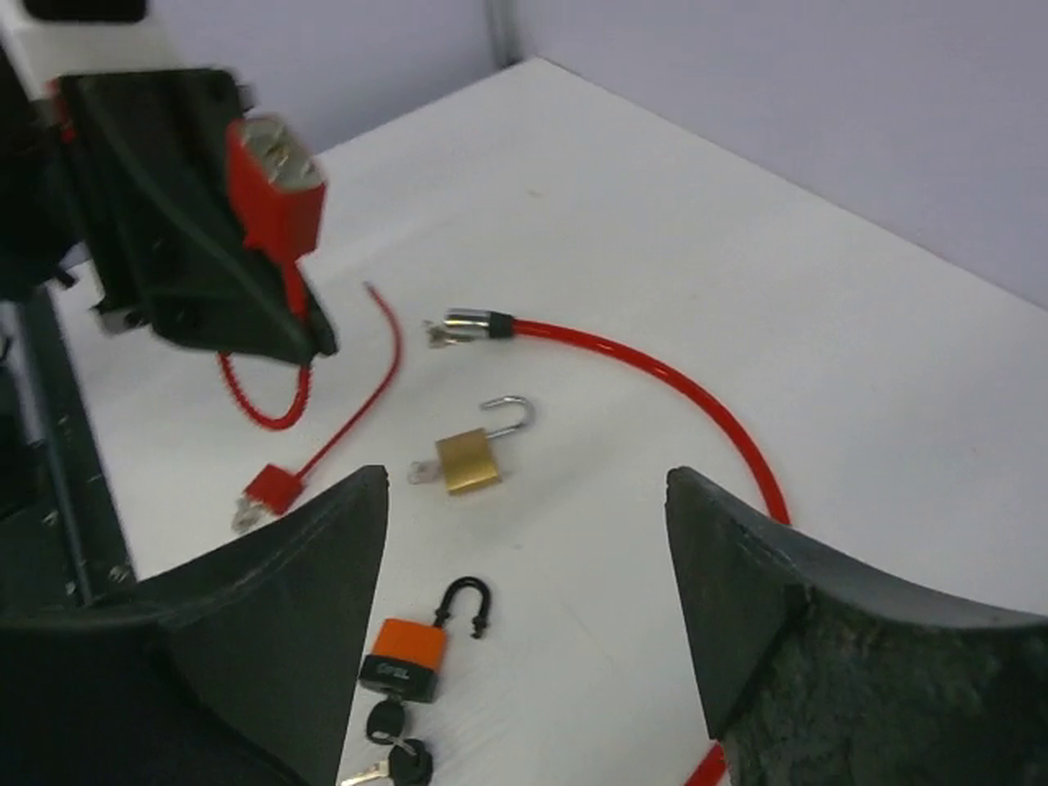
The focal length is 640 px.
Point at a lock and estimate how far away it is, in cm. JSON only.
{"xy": [402, 667], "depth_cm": 38.2}
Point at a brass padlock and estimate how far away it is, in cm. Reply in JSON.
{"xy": [467, 465], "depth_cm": 47.8}
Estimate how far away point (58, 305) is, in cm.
69.4
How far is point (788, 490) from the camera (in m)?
0.448
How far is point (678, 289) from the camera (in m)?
0.588
